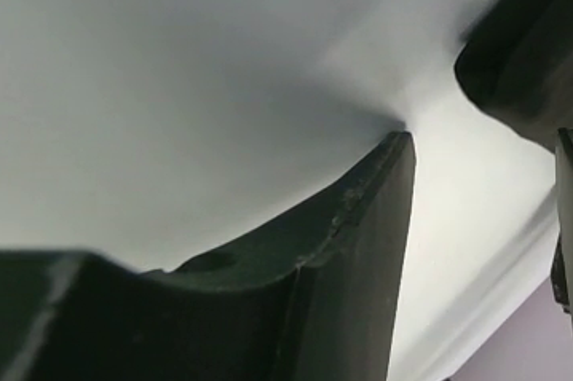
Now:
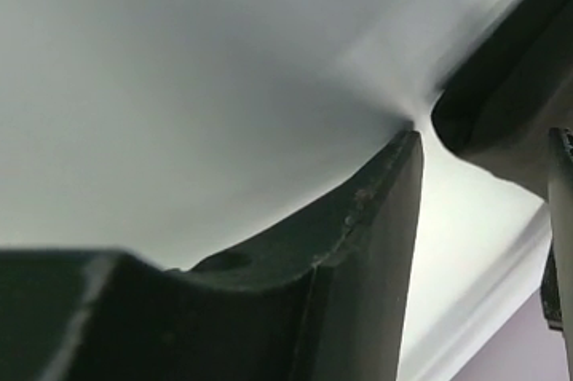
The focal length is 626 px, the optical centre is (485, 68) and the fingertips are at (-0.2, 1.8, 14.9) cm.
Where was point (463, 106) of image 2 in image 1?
[486, 59]
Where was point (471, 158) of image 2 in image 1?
[495, 113]
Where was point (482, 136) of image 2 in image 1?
[506, 89]
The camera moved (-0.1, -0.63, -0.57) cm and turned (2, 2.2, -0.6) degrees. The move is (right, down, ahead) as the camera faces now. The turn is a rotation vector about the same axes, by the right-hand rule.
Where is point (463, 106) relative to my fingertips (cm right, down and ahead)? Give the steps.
Match in image 1: (486, 59)
Lens distortion: small
With the camera's turn undone = (486, 59) rotated by (-2, -2.2, 0.6) degrees = (462, 81)
Disparity in y = 81 − 106 = -25 px
Pixels from centre = 81 − 68 = 13 px
Depth = (focal length × move down − pixels from centre × move ahead) ÷ disparity = (626 × (-0.63) − 13 × (-0.57)) ÷ (-25) = (-394.38 − (-7.41)) ÷ (-25) = -386.97 ÷ (-25) = 15.5 cm
Right of the camera = (x − centre x) × depth ÷ focal length = (463 − 485) × 15.5 ÷ 626 = -0.5 cm
Down from the camera = (y − centre y) × depth ÷ focal length = (106 − 68) × 15.5 ÷ 626 = 0.9 cm
From the fingertips = (right, down, depth) − fingertips = (-0.5, 0.9, 15.5) − (-0.2, 1.8, 14.9) = (-0.3, -0.9, 0.6) cm
Between the fingers? maybe
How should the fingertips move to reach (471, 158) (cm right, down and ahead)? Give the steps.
Match in image 1: (495, 113)
Lens distortion: small
With the camera's turn undone = (495, 113) rotated by (-2, -2.2, 0.6) degrees = (470, 135)
Disparity in y = 135 − 158 = -23 px
Pixels from centre = 135 − 68 = 67 px
Depth = (focal length × move down − pixels from centre × move ahead) ÷ disparity = (626 × (-0.63) − 67 × (-0.57)) ÷ (-23) = (-394.38 − (-38.19)) ÷ (-23) = -356.19 ÷ (-23) = 15.5 cm
Right of the camera = (x − centre x) × depth ÷ focal length = (471 − 485) × 15.5 ÷ 626 = -0.3 cm
Down from the camera = (y − centre y) × depth ÷ focal length = (158 − 68) × 15.5 ÷ 626 = 2.2 cm
From the fingertips = (right, down, depth) − fingertips = (-0.3, 2.2, 15.5) − (-0.2, 1.8, 14.9) = (-0.1, 0.4, 0.6) cm
Between the fingers? yes
